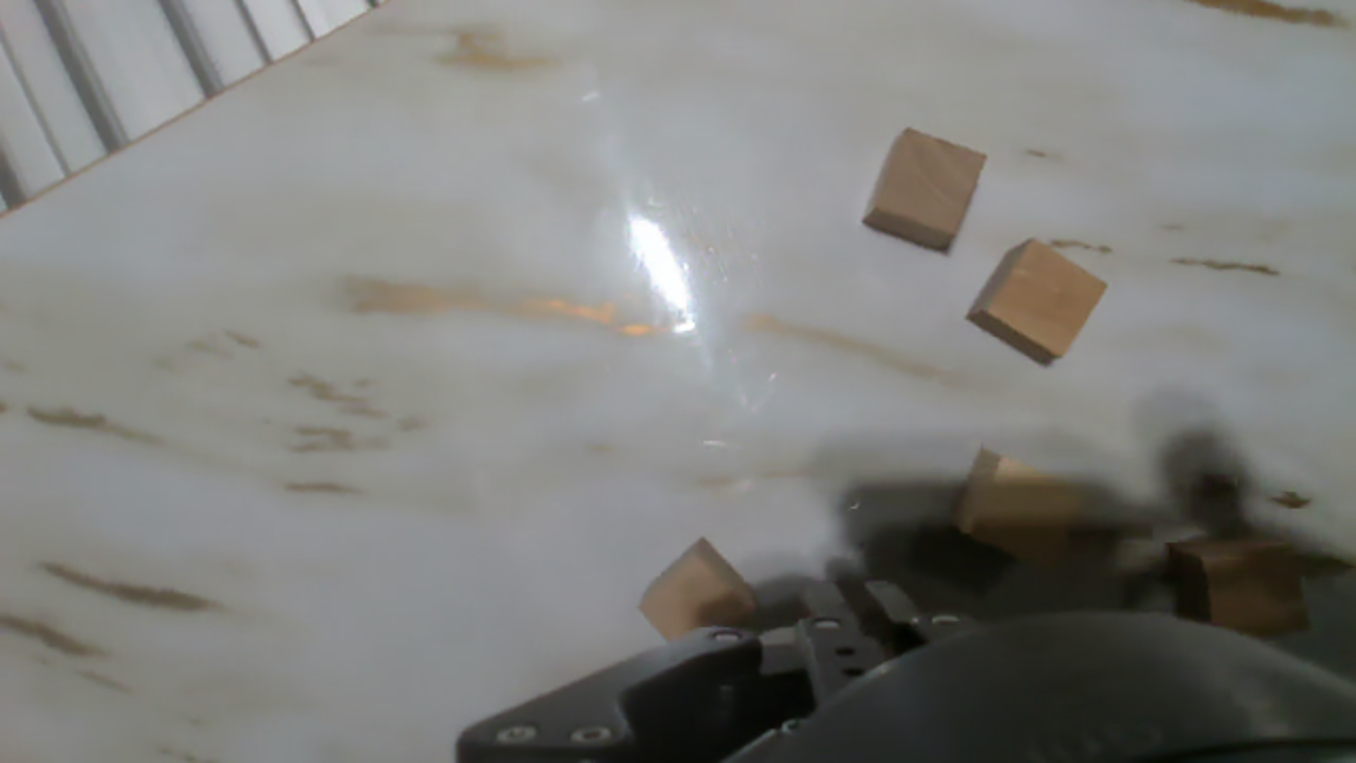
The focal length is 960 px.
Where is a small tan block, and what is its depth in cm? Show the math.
Pixel: (929, 176)
Edge pixels: (907, 238), (942, 140)
Span in the image = √((942 - 907)² + (238 - 140)²) = 104 px
Actual span ≈ 3.4 cm
Depth = focal length × actual span / span in the image = 960 × 3.4 / 104 = 31.4 cm
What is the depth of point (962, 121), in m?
0.35
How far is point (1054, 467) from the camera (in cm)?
35.2
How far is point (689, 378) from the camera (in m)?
0.36
